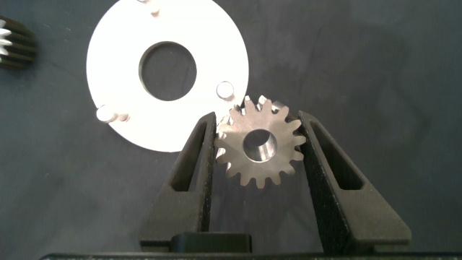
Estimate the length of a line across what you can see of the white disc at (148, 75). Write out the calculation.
Actual size ≈ 13.8 cm
Edge pixels: (87, 75), (247, 75)
Apparent size = 247 - 87 = 160 px
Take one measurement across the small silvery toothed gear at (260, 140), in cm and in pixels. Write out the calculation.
Actual size ≈ 3.7 cm
Edge pixels: (240, 175), (282, 105)
Apparent size = √((282 - 240)² + (175 - 105)²) = 82 px
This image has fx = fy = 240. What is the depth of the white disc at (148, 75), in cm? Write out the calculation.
Distance = focal length × actual size / apparent size = 240 × 13.8 / 160 = 20.7 cm
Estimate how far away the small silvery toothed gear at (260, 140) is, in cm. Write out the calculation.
Distance = focal length × actual size / apparent size = 240 × 3.7 / 82 = 10.8 cm
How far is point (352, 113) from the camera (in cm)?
20.6
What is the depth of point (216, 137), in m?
0.107
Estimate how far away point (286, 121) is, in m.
0.105
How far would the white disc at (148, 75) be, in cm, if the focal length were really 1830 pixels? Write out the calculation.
Distance = focal length × actual size / apparent size = 1830 × 13.8 / 160 = 157.8 cm
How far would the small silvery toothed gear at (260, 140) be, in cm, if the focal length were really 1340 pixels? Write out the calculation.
Distance = focal length × actual size / apparent size = 1340 × 3.7 / 82 = 60.5 cm
